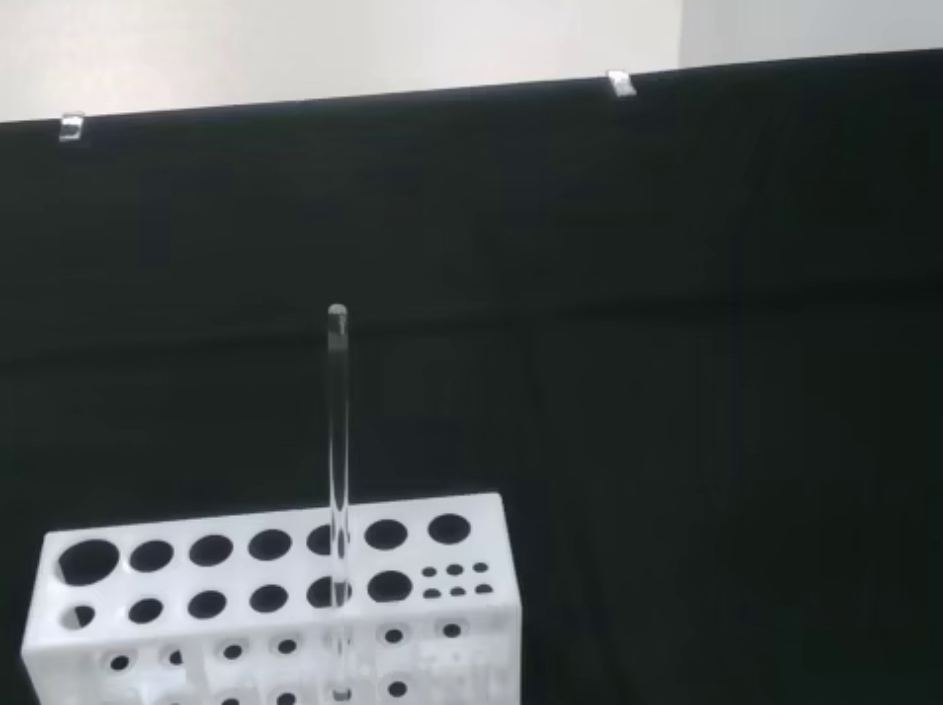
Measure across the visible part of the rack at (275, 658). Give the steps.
Actual size ≈ 22.5 cm
Edge pixels: (30, 674), (518, 631)
Apparent size = √((518 - 30)² + (674 - 631)²) = 490 px
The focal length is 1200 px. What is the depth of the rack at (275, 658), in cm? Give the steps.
Distance from the camera = focal length × actual size / apparent size = 1200 × 22.5 / 490 = 55.1 cm
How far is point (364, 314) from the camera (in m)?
0.865
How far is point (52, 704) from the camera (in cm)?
56.9
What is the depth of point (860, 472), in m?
0.739
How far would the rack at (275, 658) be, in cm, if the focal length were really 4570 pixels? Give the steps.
Distance from the camera = focal length × actual size / apparent size = 4570 × 22.5 / 490 = 209.8 cm
